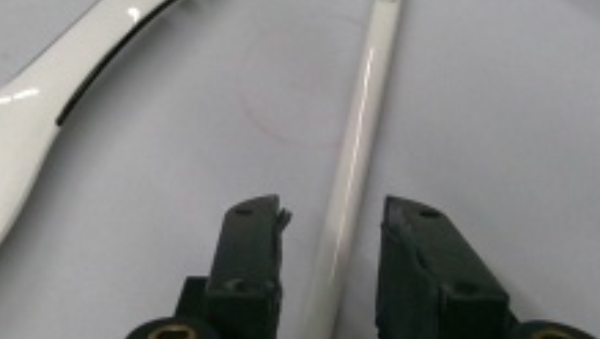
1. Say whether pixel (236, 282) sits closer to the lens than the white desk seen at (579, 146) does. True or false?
true
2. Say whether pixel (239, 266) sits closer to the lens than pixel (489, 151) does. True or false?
true
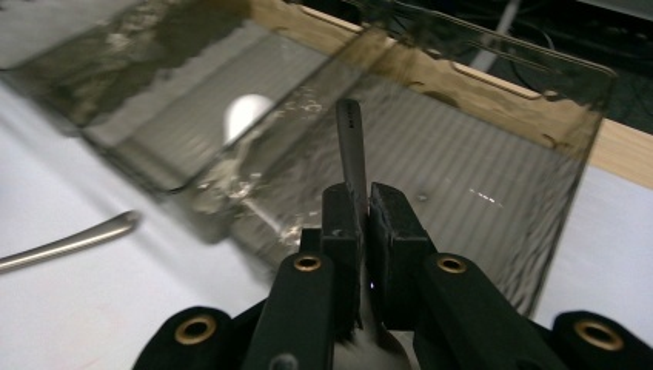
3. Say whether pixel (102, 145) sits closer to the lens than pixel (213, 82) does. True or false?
true
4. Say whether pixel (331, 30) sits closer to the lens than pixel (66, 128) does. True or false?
false
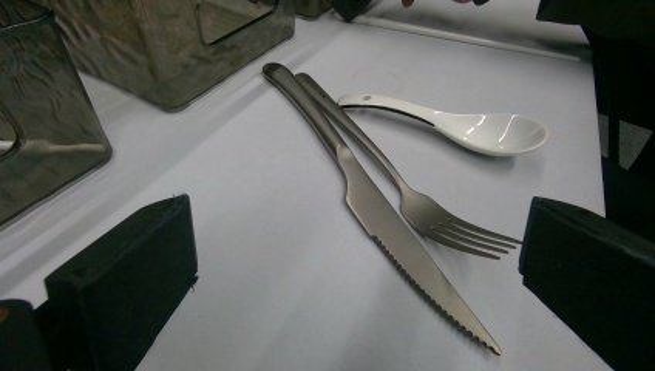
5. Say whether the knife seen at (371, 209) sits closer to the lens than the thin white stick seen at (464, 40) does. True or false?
true
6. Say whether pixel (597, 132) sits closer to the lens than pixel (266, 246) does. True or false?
false
